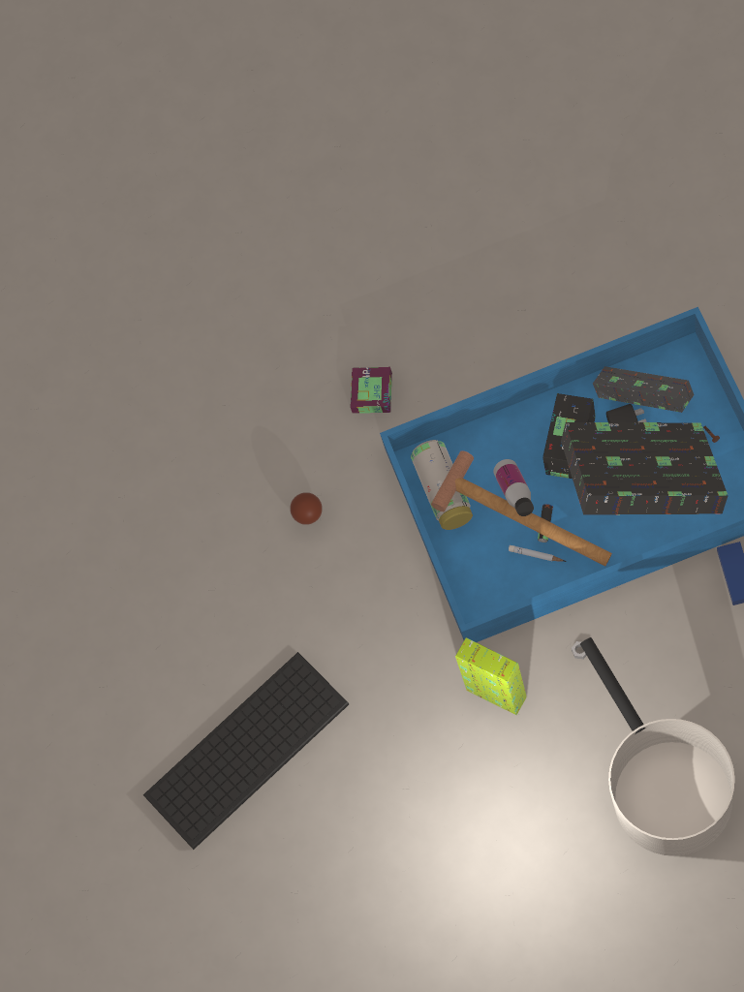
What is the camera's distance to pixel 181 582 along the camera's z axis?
407.2cm

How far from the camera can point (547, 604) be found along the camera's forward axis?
3.91m

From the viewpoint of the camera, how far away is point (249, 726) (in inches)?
154.86

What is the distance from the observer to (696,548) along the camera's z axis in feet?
12.90

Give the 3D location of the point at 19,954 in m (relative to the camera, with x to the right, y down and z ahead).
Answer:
(-0.586, 0.763, 3.852)

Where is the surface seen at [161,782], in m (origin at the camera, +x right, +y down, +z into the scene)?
(-0.357, 0.485, 3.920)

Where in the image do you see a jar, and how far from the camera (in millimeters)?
[432, 478], 4012 millimeters

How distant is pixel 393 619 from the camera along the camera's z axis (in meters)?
3.99

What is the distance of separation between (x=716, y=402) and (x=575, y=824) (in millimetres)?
795

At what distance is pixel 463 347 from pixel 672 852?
3.287 feet

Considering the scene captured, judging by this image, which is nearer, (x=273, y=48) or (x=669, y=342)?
(x=669, y=342)

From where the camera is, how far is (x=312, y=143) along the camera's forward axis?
4385 millimetres

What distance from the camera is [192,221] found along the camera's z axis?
4.36 meters

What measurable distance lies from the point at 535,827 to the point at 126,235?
1.38m

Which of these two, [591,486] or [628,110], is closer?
[591,486]

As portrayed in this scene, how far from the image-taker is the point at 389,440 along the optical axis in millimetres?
4063

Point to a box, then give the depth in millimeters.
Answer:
[371,389], 4137 millimeters

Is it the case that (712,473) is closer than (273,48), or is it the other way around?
(712,473)

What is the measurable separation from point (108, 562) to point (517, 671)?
0.80 m
